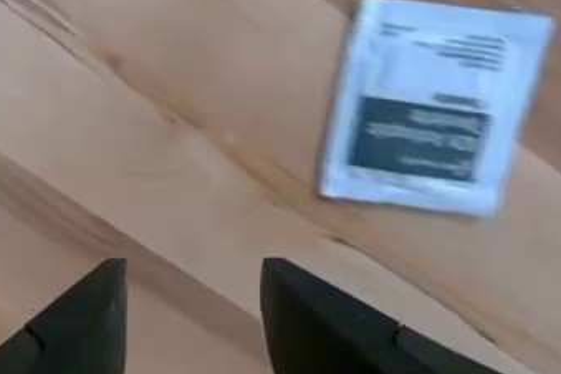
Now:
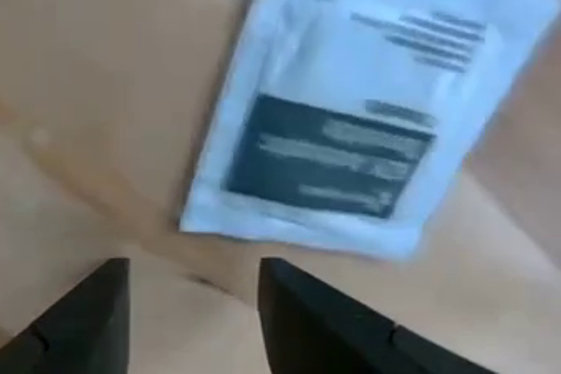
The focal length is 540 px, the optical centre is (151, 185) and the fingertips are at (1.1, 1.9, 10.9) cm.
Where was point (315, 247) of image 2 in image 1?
[421, 207]
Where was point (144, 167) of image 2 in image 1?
[293, 153]
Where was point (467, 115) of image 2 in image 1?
[508, 98]
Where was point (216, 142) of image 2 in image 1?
[338, 131]
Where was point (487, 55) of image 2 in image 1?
[511, 58]
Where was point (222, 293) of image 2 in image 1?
[353, 249]
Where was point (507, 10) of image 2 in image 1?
[516, 29]
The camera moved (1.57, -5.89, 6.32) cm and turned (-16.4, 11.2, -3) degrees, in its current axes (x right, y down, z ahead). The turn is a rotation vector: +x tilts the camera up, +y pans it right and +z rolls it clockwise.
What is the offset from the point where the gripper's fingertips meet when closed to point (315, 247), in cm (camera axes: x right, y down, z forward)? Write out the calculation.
Match in image 1: (421, 207)
Lens distortion: small
Corrected for the turn = (421, 207) rotated by (16.4, -11.2, 3) degrees = (306, 64)
Disparity in y = 64 - 247 = -183 px
Pixels from centre = 64 - 185 = -121 px
Depth = (focal length * move down - pixels from centre * move ahead) / disparity = (540 * (-5.89) - (-121) * 6.32) / (-183) = (-3180.6 - (-764.72)) / (-183) = -2415.88 / (-183) = 13.2 cm
Right of the camera = (x - centre x) * depth / focal length = (315 - 151) * 13.2 / 540 = 4.0 cm
Down from the camera = (y - centre y) * depth / focal length = (247 - 185) * 13.2 / 540 = 1.5 cm
From the fingertips = (right, down, depth) - fingertips = (4.0, 1.5, 13.2) - (1.1, 1.9, 10.9) = (2.9, -0.4, 2.3) cm
Between the fingers? no
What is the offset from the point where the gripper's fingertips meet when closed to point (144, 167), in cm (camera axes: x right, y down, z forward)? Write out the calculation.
Match in image 1: (293, 153)
Lens distortion: small
Corrected for the turn = (293, 153) rotated by (16.4, -11.2, 3) degrees = (194, -1)
Disparity in y = -1 - 167 = -168 px
Pixels from centre = -1 - 185 = -186 px
Depth = (focal length * move down - pixels from centre * move ahead) / disparity = (540 * (-5.89) - (-186) * 6.32) / (-168) = (-3180.6 - (-1175.52)) / (-168) = -2005.08 / (-168) = 11.9 cm
Right of the camera = (x - centre x) * depth / focal length = (144 - 151) * 11.9 / 540 = -0.2 cm
Down from the camera = (y - centre y) * depth / focal length = (167 - 185) * 11.9 / 540 = -0.4 cm
From the fingertips = (right, down, depth) - fingertips = (-0.2, -0.4, 11.9) - (1.1, 1.9, 10.9) = (-1.3, -2.3, 1.0) cm
Between the fingers? no
